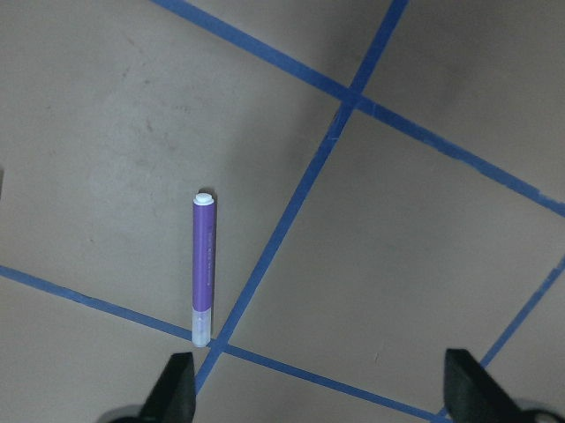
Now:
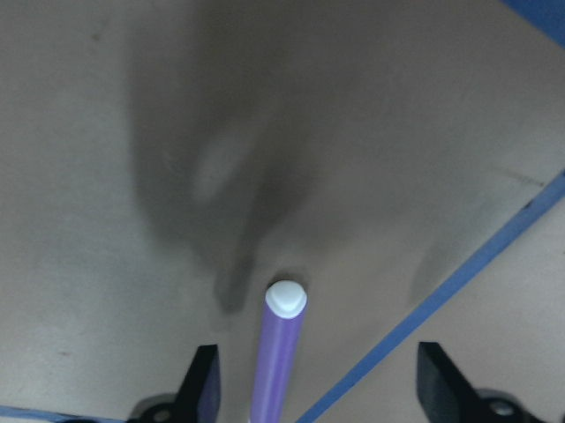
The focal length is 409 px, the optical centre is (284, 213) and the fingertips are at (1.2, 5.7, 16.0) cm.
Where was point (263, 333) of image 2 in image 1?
[194, 214]
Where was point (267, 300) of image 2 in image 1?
[193, 200]
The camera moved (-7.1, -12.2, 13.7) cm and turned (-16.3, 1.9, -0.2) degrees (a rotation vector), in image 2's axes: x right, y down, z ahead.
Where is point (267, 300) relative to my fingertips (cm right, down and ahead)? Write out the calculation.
Same point in image 1: (193, 200)
Lens distortion: small
With the camera's turn undone = (193, 200) rotated by (16.3, -1.9, 0.2) degrees = (174, 78)
Shift in y = 78 - 300 = -222 px
Pixels from centre = 78 - 213 = -135 px
Depth = (focal length * move down - pixels from centre * move ahead) / shift = (409 * (-12.2) - (-135) * 13.7) / (-222) = (-4989.8 - (-1849.5)) / (-222) = -3140.3 / (-222) = 14.1 cm
Right of the camera = (x - centre x) * depth / focal length = (267 - 284) * 14.1 / 409 = -0.6 cm
Down from the camera = (y - centre y) * depth / focal length = (300 - 213) * 14.1 / 409 = 3.0 cm
Offset = (right, down, depth) - fingertips = (-0.6, 3.0, 14.1) - (1.2, 5.7, 16.0) = (-1.8, -2.7, -1.9) cm
Is that point where the fingertips would close? no
